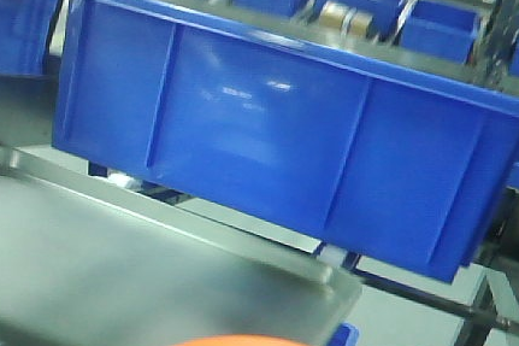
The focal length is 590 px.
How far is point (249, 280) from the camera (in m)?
0.423
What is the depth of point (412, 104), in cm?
51.6
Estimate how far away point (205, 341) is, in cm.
9.8
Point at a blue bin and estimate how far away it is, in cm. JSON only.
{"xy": [379, 159], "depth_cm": 53.7}
